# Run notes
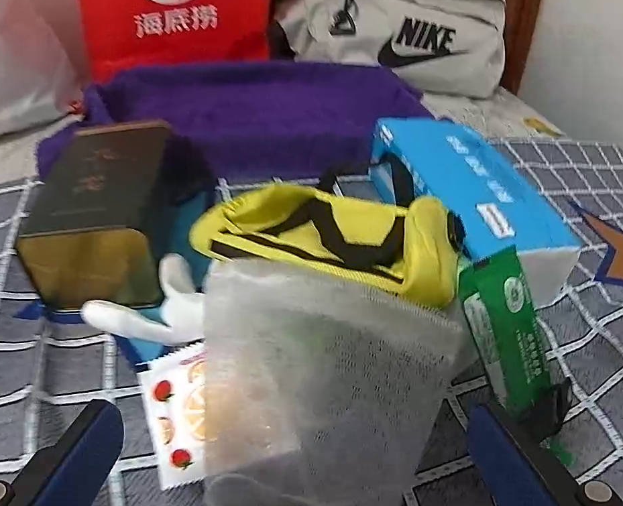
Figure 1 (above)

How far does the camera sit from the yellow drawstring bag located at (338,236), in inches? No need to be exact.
Close to 7 inches.
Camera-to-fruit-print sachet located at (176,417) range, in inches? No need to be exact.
7 inches from the camera.
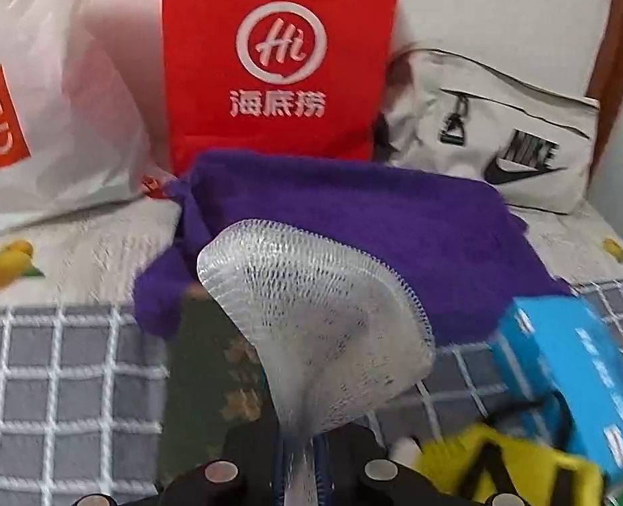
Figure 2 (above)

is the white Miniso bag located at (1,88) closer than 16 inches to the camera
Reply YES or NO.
YES.
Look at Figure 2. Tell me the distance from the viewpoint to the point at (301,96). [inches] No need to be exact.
Roughly 16 inches.
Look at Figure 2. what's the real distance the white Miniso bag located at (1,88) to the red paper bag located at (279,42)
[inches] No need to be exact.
About 10 inches apart.
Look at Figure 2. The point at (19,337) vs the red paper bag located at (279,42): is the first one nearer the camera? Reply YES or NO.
YES.
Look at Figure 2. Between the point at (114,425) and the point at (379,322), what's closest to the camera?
That would be the point at (379,322).
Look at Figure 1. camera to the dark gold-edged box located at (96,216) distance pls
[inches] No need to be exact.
The depth is 7 inches.
